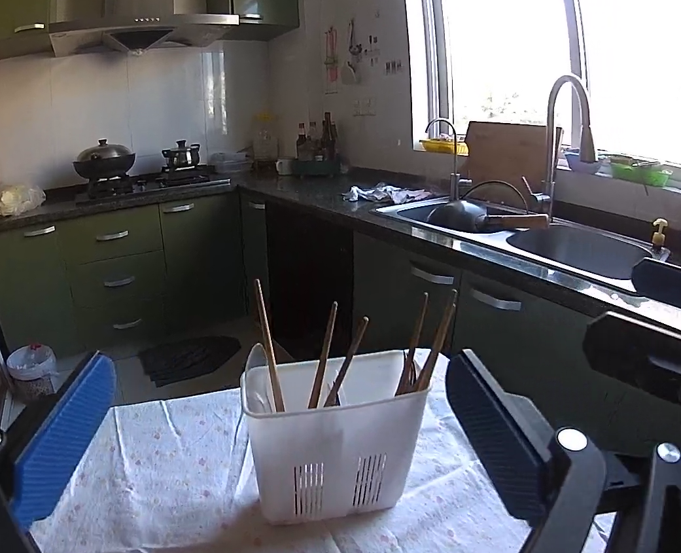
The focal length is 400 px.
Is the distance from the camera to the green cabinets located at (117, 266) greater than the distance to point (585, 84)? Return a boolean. True
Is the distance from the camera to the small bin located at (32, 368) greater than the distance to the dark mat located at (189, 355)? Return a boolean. False
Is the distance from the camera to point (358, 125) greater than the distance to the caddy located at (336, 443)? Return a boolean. True
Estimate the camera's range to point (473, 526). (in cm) 32.8cm.
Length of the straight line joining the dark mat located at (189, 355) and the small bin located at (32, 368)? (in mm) 785mm.
